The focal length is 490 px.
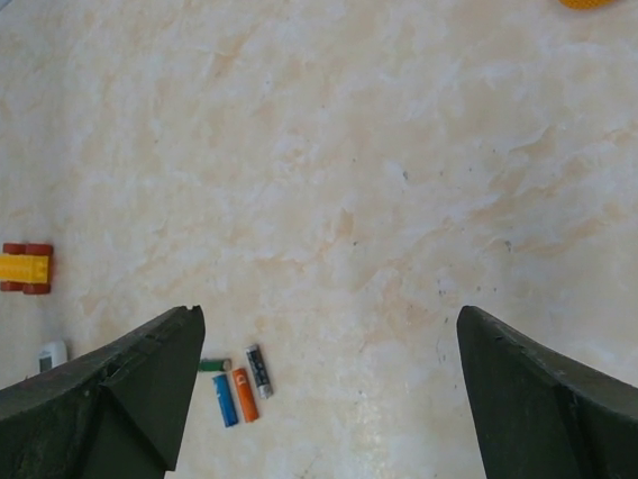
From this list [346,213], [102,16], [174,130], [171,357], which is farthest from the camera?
[102,16]

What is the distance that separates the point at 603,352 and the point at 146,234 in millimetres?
414

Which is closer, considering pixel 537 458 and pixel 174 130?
pixel 537 458

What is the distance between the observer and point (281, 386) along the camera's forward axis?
14.98 inches

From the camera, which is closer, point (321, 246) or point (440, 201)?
point (440, 201)

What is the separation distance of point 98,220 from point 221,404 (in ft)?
0.895

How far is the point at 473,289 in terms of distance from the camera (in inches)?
11.68

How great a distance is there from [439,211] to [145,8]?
41.3 cm

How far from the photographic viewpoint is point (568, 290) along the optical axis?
265 millimetres

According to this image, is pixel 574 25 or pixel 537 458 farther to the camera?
pixel 574 25

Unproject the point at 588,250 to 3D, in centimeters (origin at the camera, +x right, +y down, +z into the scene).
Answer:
(14.8, 0.6, 26.1)

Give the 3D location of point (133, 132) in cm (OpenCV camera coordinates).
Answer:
(-19.7, -11.4, 52.5)

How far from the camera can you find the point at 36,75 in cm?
67.2

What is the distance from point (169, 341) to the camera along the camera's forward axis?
12.1 cm

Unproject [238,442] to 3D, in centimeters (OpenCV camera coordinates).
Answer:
(-6.7, 16.9, 40.3)

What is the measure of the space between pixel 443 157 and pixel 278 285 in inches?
6.40

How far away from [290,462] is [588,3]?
1.188ft

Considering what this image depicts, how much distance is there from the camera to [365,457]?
33.2 cm

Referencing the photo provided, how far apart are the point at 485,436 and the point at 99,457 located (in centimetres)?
8.7

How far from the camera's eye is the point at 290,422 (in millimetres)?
372

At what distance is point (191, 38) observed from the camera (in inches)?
18.86

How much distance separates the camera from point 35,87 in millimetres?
669

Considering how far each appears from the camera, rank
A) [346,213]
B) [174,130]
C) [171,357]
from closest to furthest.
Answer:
[171,357]
[346,213]
[174,130]
